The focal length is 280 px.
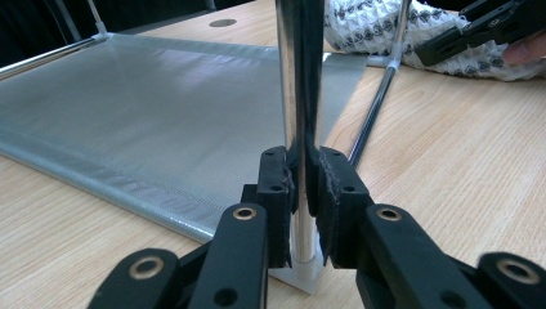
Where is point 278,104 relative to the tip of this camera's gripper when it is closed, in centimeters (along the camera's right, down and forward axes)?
(-0.5, -5.5, 15.3)

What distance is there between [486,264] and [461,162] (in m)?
0.158

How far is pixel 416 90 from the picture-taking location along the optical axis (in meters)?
0.266

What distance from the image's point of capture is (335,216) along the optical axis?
7.6 cm

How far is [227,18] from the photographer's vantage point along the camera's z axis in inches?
20.77

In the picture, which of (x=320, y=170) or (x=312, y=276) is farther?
(x=312, y=276)

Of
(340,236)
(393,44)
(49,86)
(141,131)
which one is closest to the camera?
(340,236)

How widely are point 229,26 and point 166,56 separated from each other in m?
0.142

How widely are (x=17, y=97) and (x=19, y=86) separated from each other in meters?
0.034

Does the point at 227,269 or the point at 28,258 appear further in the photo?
the point at 28,258

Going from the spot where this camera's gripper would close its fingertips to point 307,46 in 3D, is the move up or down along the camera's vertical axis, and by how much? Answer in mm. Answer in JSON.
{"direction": "up", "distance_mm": 34}

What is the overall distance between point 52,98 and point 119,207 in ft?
0.763

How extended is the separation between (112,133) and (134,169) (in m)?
0.067

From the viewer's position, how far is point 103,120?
274 millimetres

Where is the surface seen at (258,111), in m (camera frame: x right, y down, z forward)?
(-0.014, -0.041, 0.262)

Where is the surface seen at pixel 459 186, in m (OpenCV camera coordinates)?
(0.116, 0.019, 0.173)

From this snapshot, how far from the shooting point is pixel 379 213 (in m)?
0.071

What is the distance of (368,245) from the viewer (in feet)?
0.227

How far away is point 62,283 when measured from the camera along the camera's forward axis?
0.482ft

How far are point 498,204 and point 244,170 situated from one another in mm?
158

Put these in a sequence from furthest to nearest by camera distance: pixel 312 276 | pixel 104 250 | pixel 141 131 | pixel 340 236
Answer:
1. pixel 141 131
2. pixel 104 250
3. pixel 312 276
4. pixel 340 236

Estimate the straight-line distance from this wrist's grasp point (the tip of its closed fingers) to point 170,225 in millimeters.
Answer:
97

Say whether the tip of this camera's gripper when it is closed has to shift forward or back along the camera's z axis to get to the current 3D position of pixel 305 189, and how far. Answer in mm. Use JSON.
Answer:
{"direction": "back", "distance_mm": 23}

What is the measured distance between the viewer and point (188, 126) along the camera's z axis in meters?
0.251

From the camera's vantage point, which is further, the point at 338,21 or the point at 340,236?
the point at 338,21

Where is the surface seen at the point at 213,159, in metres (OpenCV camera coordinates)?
(-0.046, 0.003, 0.214)

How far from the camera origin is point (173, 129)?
9.89 inches
